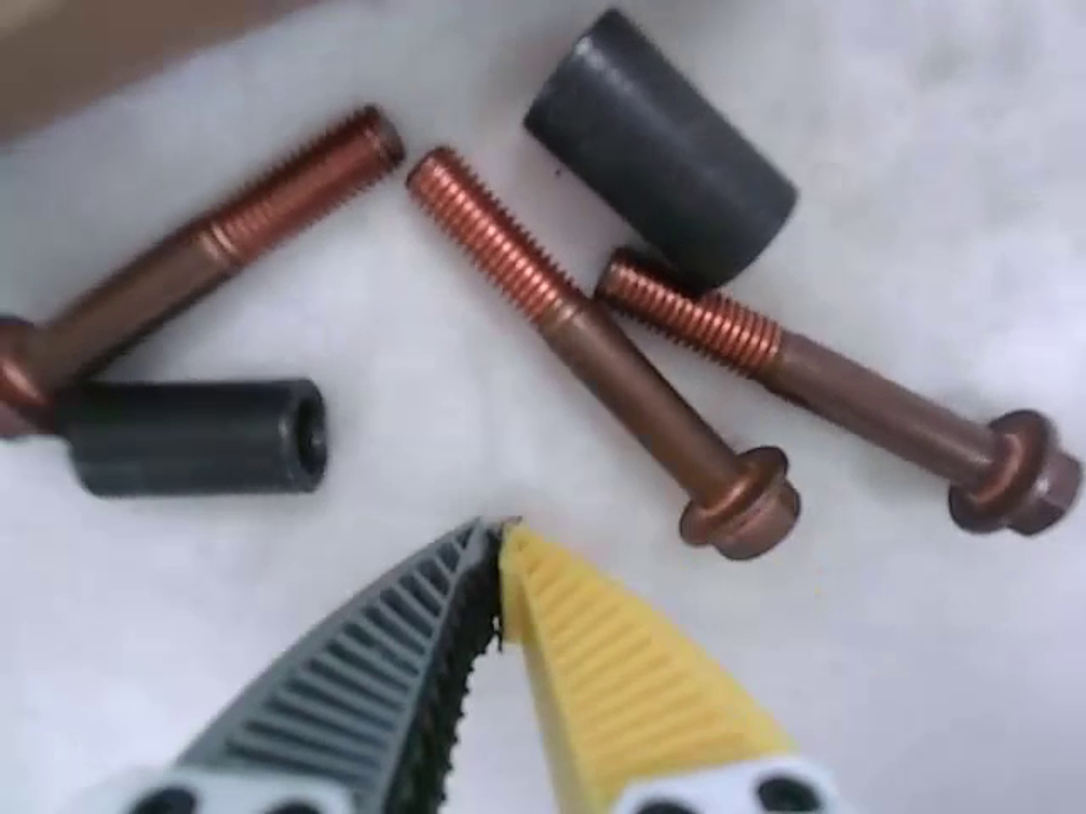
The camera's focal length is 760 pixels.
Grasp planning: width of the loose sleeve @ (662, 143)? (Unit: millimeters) about 19 mm
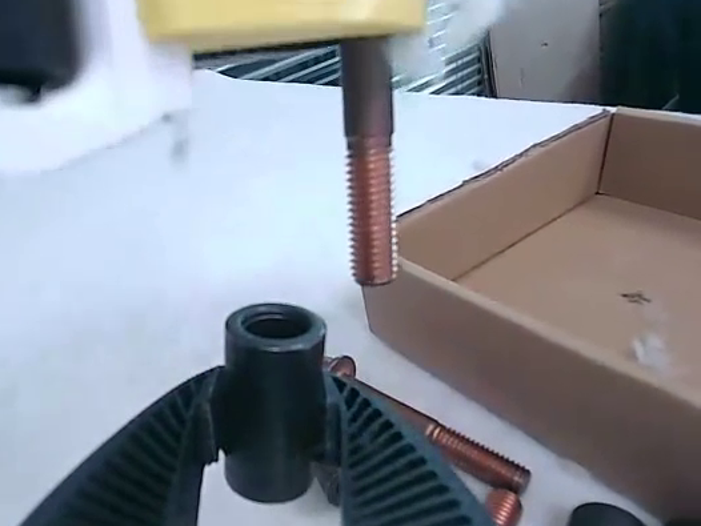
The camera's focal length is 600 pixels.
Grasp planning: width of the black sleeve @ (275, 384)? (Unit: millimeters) about 20 mm
